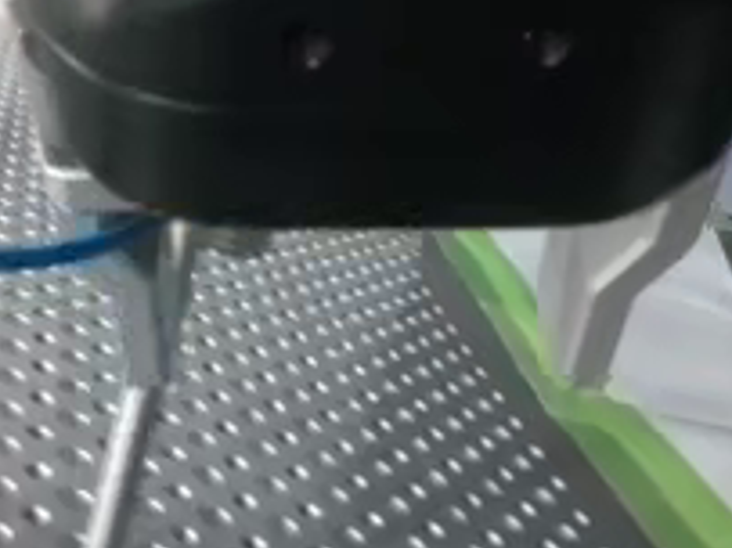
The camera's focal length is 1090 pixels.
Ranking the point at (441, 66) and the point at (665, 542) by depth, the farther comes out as the point at (665, 542).
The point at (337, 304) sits 48.1 centimetres from the camera.
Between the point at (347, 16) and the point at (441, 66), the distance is 0.8 centimetres.
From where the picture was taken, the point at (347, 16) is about 8.0 centimetres away.
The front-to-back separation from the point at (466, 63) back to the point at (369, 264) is 45.9 centimetres.
